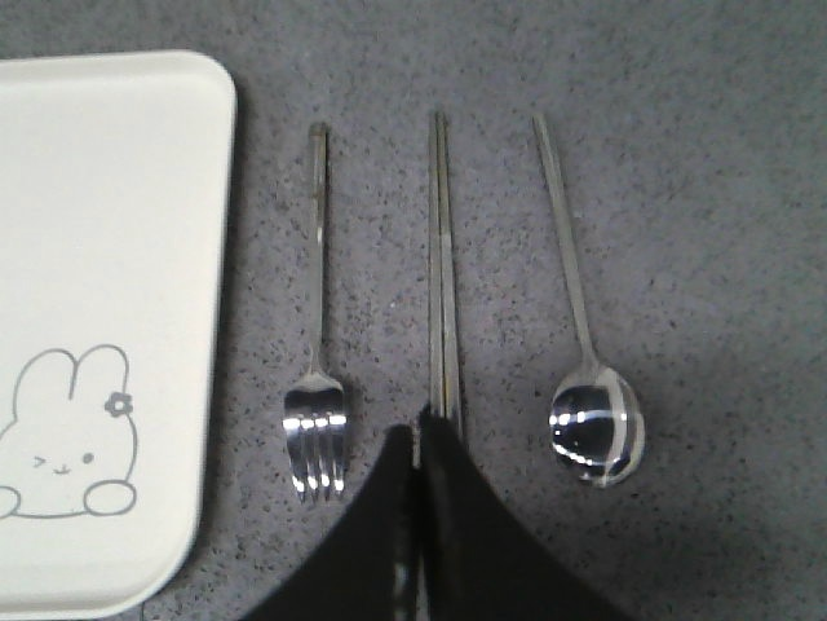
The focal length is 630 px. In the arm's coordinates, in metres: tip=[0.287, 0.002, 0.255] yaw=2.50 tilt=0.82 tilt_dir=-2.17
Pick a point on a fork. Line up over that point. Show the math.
Fork: at (314, 421)
Going straight down, the gripper lands at: (445, 543)
Offset right in the picture ≈ -0.049 m
Offset up in the picture ≈ 0.044 m
Picture right, in the arm's axes = (cos(yaw), sin(yaw)) = (cos(2.50), sin(2.50)) = (-0.801, 0.598)
Picture up, in the arm's axes = (-sin(yaw), cos(yaw)) = (-0.598, -0.801)
Move = offset right × picture right + offset up × picture up = -0.049 × (-0.801, 0.598) + 0.044 × (-0.598, -0.801) = (0.013, -0.065) m
Goal = tip + move = (0.287, 0.002) + (0.013, -0.065) = (0.300, -0.063) m
Length of the move = √(0.013² + (-0.065)²) = 0.066 m
Lined up before moving (within 0.02 m)? 0.066 ≥ 0.02, so no
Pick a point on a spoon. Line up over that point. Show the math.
Spoon: at (596, 421)
Going straight down, the gripper lands at: (445, 543)
Offset right in the picture ≈ 0.062 m
Offset up in the picture ≈ 0.044 m
Picture right, in the arm's axes = (cos(yaw), sin(yaw)) = (cos(2.50), sin(2.50)) = (-0.801, 0.598)
Picture up, in the arm's axes = (-sin(yaw), cos(yaw)) = (-0.598, -0.801)
Move = offset right × picture right + offset up × picture up = 0.062 × (-0.801, 0.598) + 0.044 × (-0.598, -0.801) = (-0.076, 0.002) m
Goal = tip + move = (0.287, 0.002) + (-0.076, 0.002) = (0.211, 0.004) m
Length of the move = √((-0.076)² + 0.002²) = 0.076 m
Lined up before moving (within 0.02 m)? 0.076 ≥ 0.02, so no
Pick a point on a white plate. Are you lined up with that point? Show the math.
White plate: at (116, 141)
Going straight down, the gripper lands at: (445, 543)
Offset right in the picture ≈ -0.157 m
Offset up in the picture ≈ 0.191 m
Picture right, in the arm's axes = (cos(yaw), sin(yaw)) = (cos(2.50), sin(2.50)) = (-0.801, 0.598)
Picture up, in the arm's axes = (-sin(yaw), cos(yaw)) = (-0.598, -0.801)
Move = offset right × picture right + offset up × picture up = -0.157 × (-0.801, 0.598) + 0.191 × (-0.598, -0.801) = (0.012, -0.247) m
Goal = tip + move = (0.287, 0.002) + (0.012, -0.247) = (0.299, -0.245) m
Length of the move = √(0.012² + (-0.247)²) = 0.247 m
Lined up (within 0.02 m)? 0.247 ≥ 0.02, so no
